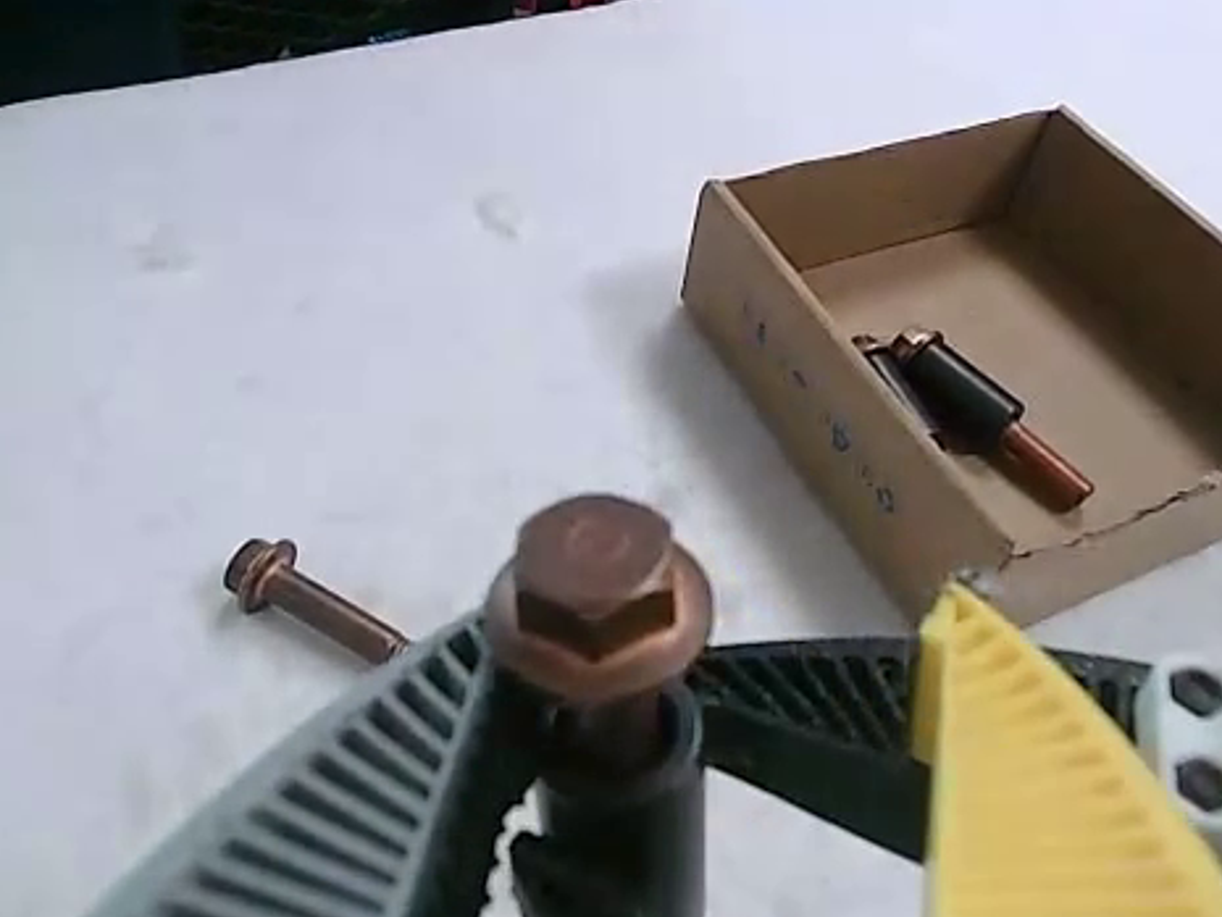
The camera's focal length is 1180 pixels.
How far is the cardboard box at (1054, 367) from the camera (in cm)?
37.2
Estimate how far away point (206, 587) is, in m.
0.306
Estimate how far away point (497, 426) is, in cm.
35.0
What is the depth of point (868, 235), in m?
0.430
